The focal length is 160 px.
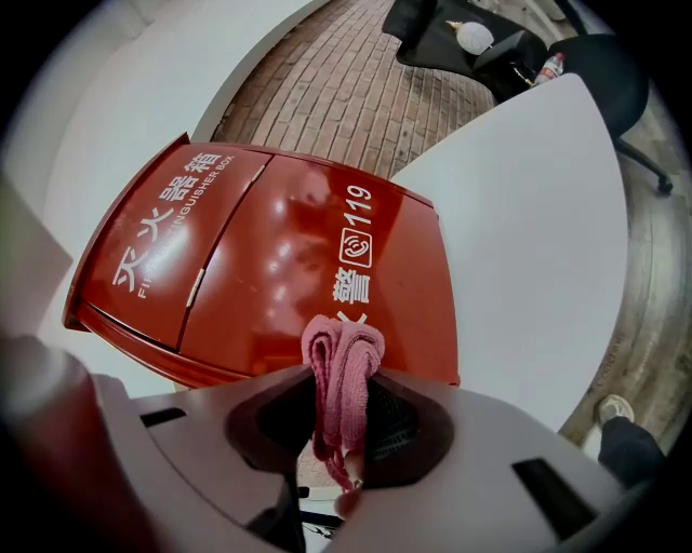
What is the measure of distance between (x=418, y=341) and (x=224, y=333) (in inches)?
7.34

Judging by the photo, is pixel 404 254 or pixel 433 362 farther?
pixel 404 254

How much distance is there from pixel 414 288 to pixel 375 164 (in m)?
0.579

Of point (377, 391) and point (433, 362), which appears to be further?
point (433, 362)

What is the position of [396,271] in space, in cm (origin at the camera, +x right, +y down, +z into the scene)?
(6.1, -1.2, 18.3)

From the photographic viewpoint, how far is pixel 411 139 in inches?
21.19

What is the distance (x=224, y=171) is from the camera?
167mm

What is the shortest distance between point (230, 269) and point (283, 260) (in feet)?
0.166

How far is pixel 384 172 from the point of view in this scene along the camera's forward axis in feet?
1.801

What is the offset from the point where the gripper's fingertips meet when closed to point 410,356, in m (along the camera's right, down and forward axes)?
(0.075, 0.023, 0.045)

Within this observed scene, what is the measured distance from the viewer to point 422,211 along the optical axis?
9.91 inches

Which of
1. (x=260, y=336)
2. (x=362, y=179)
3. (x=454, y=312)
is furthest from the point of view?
(x=362, y=179)

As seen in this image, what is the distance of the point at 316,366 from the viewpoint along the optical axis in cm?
8.4

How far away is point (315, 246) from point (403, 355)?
14.4cm

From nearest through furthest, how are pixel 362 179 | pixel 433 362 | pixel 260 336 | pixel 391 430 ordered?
pixel 391 430 → pixel 260 336 → pixel 433 362 → pixel 362 179

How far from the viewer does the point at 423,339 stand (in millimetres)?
163

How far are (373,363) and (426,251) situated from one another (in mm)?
188

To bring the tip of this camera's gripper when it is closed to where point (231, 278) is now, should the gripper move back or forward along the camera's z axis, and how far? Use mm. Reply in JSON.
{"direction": "forward", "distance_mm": 25}

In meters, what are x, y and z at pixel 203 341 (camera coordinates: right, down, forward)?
(-0.115, 0.049, 0.106)

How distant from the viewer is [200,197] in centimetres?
14.5

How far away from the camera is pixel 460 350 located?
0.189 metres

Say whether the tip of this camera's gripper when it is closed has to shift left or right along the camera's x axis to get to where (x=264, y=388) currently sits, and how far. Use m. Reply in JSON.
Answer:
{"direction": "left", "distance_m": 0.028}

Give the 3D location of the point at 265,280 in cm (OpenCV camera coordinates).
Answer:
(-7.1, -0.2, 14.0)

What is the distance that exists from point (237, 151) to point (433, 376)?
404 millimetres

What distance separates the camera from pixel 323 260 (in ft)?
0.532

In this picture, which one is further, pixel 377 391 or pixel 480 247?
pixel 480 247

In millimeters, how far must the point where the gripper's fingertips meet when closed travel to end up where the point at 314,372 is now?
26
